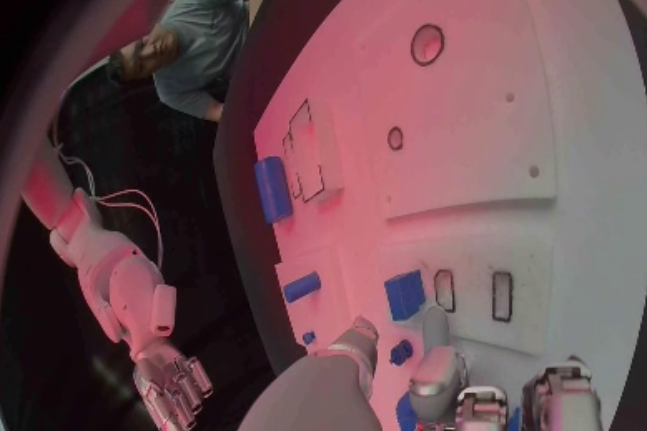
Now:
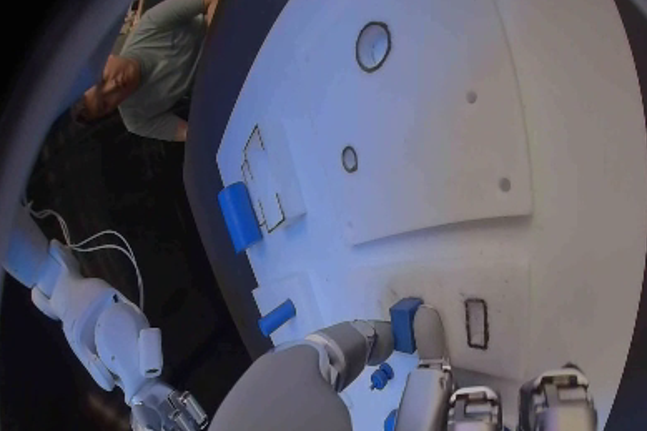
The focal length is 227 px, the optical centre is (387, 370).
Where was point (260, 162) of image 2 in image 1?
[304, 134]
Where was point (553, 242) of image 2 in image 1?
[573, 225]
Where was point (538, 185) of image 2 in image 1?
[561, 175]
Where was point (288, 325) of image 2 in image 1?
[310, 297]
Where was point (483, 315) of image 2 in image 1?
[508, 288]
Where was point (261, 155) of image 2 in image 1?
[307, 128]
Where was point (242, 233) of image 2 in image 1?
[274, 204]
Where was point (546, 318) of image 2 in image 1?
[565, 296]
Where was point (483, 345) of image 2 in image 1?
[506, 318]
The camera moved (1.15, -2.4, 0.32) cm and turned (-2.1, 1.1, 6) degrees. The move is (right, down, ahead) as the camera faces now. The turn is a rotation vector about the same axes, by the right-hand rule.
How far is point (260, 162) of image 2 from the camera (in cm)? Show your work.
In image 1: (304, 134)
Lens distortion: too large to triangulate
Depth ≈ 13.2 cm
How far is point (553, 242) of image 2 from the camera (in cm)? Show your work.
In image 1: (573, 225)
Lens distortion: too large to triangulate
Depth ≈ 7.4 cm
